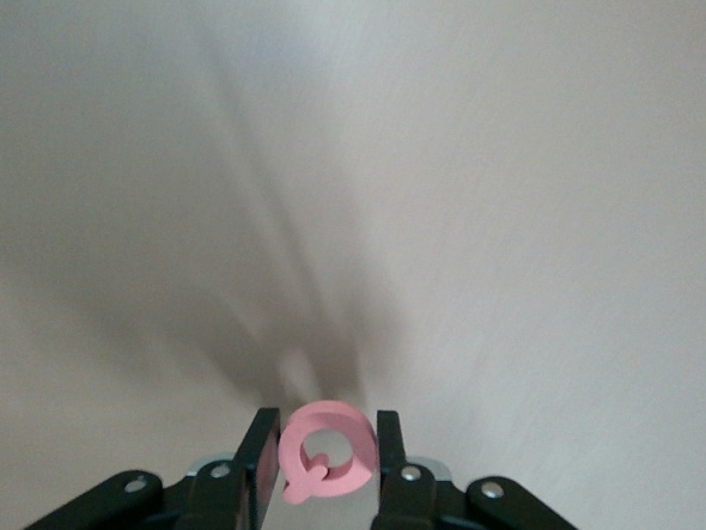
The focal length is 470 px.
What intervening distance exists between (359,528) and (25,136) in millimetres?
197

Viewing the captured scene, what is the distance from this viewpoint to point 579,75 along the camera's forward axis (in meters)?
0.169

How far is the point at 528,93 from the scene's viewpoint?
0.170 m

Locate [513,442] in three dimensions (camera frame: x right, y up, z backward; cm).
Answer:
(6.5, -7.1, -18.4)

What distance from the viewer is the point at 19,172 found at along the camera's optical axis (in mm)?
170

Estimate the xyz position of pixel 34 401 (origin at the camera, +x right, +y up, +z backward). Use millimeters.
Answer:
(-124, -53, -179)

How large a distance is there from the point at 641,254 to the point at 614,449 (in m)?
0.079

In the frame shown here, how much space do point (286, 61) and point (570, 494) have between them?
0.666 ft

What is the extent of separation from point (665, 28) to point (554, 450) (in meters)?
0.165

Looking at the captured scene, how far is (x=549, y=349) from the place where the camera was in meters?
0.180

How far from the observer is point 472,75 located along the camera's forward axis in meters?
0.169

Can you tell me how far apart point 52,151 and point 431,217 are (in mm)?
141

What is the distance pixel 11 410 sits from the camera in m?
0.180

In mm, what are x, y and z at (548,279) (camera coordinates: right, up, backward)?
(75, -6, -177)

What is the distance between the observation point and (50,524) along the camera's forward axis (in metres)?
0.094

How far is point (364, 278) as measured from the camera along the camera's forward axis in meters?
0.176

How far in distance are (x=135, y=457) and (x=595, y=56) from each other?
23.3cm

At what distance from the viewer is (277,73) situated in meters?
0.168
